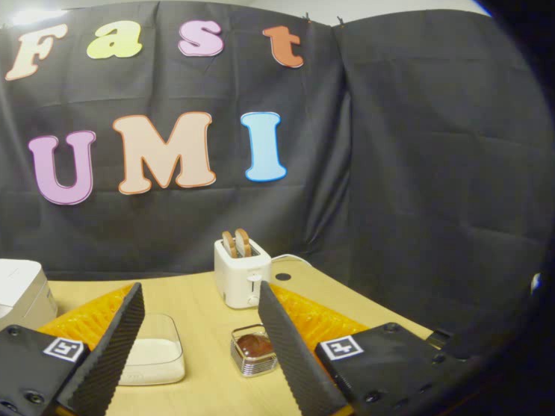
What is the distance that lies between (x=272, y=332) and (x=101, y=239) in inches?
34.05

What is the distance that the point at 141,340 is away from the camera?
1.359 feet

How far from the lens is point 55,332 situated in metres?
0.055

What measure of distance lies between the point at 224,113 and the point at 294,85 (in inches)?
15.81

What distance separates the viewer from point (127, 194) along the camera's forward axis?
2.367 ft

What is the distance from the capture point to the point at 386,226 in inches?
40.73

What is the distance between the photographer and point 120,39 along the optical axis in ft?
1.830

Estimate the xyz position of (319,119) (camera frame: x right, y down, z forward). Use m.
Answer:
(0.217, -0.452, 1.037)

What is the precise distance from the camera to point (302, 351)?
79mm

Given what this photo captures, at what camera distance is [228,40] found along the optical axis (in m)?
0.820

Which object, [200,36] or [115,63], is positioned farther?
[200,36]

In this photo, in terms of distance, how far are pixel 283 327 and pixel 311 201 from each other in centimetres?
97.7

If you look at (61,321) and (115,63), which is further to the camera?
(115,63)

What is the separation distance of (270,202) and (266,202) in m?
0.019

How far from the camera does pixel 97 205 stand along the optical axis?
2.203ft

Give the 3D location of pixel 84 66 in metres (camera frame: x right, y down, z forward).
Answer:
(-0.668, -0.611, 0.520)

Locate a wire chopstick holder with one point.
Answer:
(253,353)
